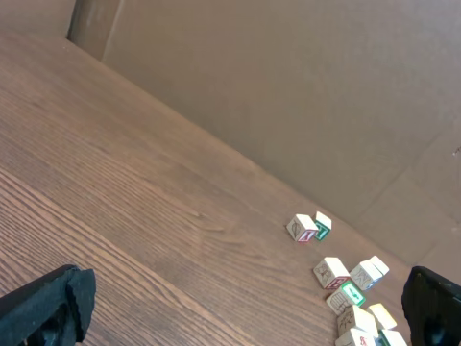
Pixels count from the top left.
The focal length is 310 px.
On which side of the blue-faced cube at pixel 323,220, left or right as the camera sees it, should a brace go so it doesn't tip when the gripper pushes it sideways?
right
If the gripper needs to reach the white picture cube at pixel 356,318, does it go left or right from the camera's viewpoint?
right
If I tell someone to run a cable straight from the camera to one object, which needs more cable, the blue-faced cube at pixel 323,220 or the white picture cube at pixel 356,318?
the blue-faced cube
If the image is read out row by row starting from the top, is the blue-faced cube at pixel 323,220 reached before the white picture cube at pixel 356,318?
yes
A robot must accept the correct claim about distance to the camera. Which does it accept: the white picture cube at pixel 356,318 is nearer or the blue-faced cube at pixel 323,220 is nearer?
the white picture cube is nearer
